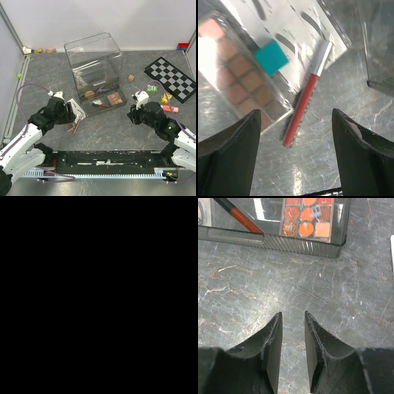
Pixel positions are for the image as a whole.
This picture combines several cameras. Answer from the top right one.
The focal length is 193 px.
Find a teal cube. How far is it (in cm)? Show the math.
Position in the image: (270, 56)
Edges: (263, 46), (279, 68)
Size in pixels = sqrt((279 - 263)^2 + (68 - 46)^2) = 27 px
Physical size ≈ 2.6 cm
Depth = focal length * physical size / size in pixels = 193 * 2.6 / 27 = 18.6 cm
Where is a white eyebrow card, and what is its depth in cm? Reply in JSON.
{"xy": [284, 13], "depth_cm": 20.1}
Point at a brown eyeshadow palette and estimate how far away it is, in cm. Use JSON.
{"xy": [232, 78], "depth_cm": 20.0}
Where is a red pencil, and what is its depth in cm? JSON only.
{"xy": [305, 99], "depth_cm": 22.0}
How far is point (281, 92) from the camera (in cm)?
22.1
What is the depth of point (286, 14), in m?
0.202
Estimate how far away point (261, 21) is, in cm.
19.6
